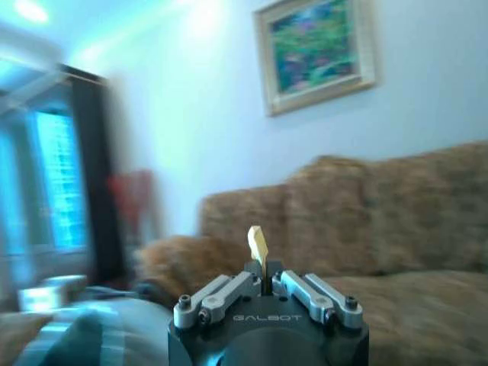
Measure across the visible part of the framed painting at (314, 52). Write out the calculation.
True size: about 82.5 cm
Opposite edges: (260, 60), (372, 44)
Apparent size = sqrt((372 - 260)^2 + (60 - 44)^2) = 113 px
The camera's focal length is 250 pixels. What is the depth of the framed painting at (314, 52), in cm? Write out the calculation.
Distance from the camera = focal length * true size / apparent size = 250 * 82.5 / 113 = 182.5 cm
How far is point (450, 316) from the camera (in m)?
0.97
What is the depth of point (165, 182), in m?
2.46
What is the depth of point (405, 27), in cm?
166.0
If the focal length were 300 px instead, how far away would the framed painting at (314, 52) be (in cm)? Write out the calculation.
Distance from the camera = focal length * true size / apparent size = 300 * 82.5 / 113 = 219.0 cm
